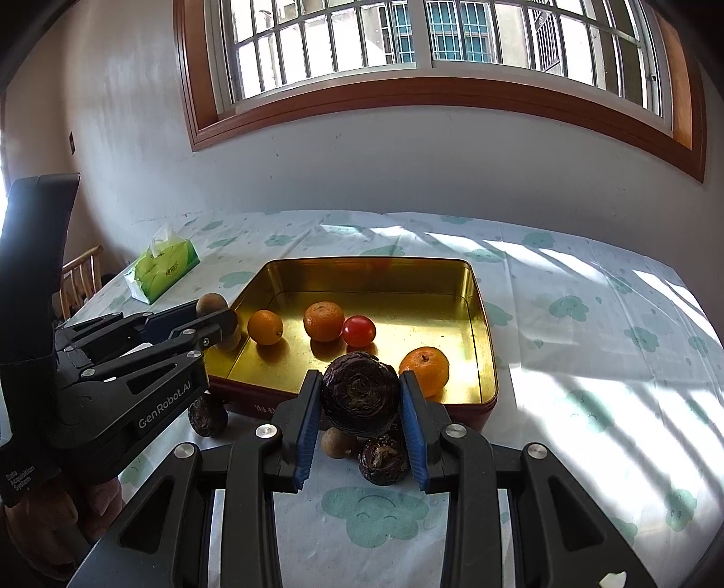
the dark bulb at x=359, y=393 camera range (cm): 10.6
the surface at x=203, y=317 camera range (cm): 14.9
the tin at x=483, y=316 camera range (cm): 21.3
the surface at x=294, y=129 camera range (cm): 59.9
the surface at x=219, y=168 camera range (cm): 75.2
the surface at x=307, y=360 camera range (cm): 26.1
